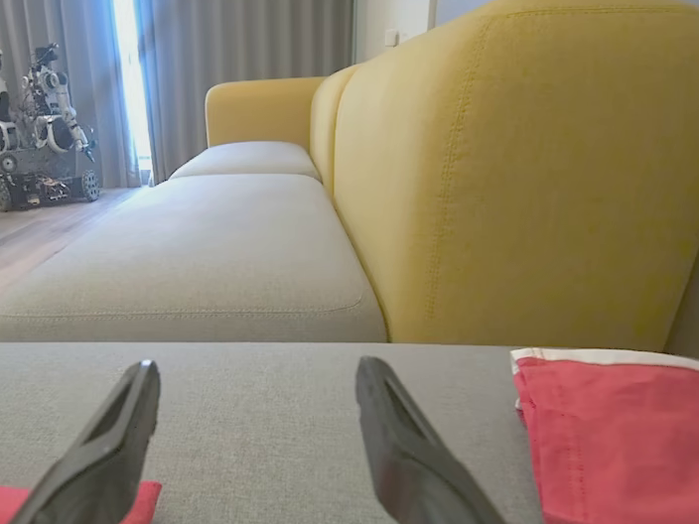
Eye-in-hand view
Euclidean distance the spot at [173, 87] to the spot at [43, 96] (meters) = 0.88
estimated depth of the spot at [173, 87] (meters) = 3.52
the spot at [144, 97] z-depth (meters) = 3.50
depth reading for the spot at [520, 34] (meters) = 0.53
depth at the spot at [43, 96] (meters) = 3.03
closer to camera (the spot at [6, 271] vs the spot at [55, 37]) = spot at [6, 271]
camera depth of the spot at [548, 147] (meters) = 0.54
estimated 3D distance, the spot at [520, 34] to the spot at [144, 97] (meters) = 3.52
